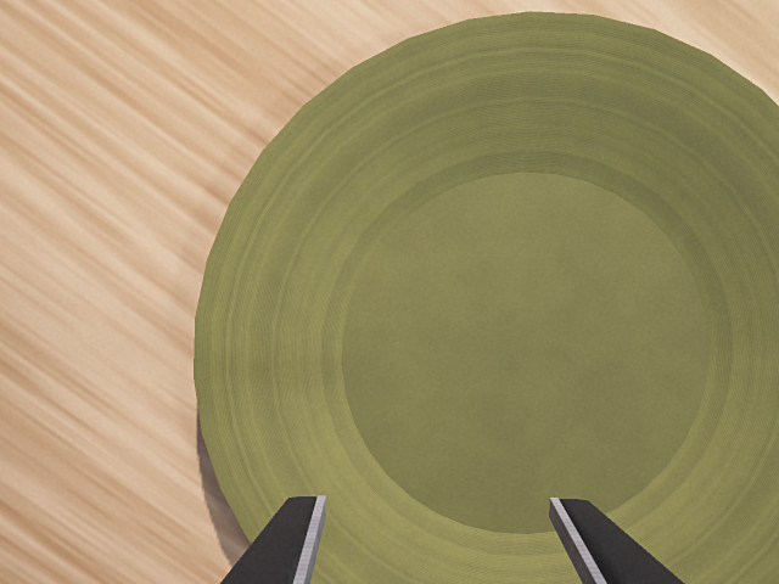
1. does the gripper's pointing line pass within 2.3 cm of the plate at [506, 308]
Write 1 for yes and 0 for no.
0
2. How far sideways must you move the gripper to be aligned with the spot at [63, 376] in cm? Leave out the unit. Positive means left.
14.6
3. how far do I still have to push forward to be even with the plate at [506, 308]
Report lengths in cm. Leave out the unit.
9.4
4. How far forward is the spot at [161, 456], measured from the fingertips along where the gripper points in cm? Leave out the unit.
9.4
